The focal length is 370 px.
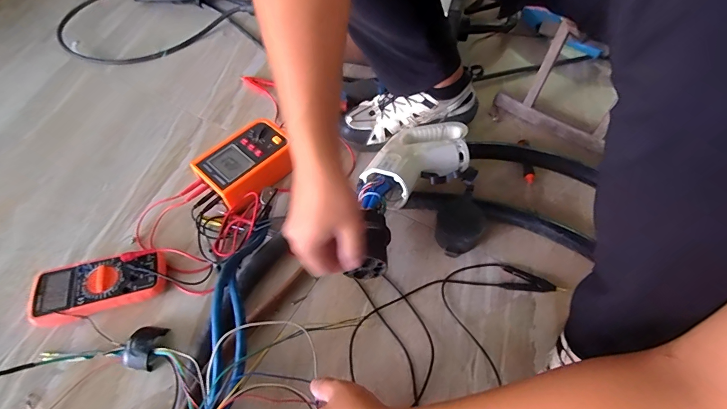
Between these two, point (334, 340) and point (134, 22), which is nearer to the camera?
point (334, 340)

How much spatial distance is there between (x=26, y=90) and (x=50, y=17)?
351 millimetres

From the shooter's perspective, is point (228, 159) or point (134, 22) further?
point (134, 22)

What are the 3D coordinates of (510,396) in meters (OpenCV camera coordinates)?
(0.095, 0.124, 0.240)

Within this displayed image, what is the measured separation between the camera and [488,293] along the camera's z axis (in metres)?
0.555

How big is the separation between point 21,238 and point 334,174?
2.092ft

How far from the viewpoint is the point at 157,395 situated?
496 millimetres

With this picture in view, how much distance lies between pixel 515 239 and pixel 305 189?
1.336 ft

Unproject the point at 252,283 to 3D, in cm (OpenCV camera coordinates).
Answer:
(-16.9, 12.1, 56.8)

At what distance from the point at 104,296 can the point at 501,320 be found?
573 mm

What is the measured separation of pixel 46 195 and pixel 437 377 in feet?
2.475

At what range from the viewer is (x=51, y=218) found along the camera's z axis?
0.662 metres

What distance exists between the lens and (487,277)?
0.571 metres

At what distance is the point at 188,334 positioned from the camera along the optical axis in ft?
1.746

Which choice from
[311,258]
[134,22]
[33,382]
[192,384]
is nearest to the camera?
[311,258]

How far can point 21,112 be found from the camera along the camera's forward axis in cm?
83.0

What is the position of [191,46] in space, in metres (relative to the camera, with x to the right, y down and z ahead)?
(-0.436, -0.400, 0.942)

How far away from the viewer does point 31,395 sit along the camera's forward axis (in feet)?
1.649

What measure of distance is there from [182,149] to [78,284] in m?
0.310

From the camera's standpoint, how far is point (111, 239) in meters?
0.633

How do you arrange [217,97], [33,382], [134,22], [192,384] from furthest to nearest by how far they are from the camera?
[134,22]
[217,97]
[33,382]
[192,384]

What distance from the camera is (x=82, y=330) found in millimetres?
543

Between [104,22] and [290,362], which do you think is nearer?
[290,362]
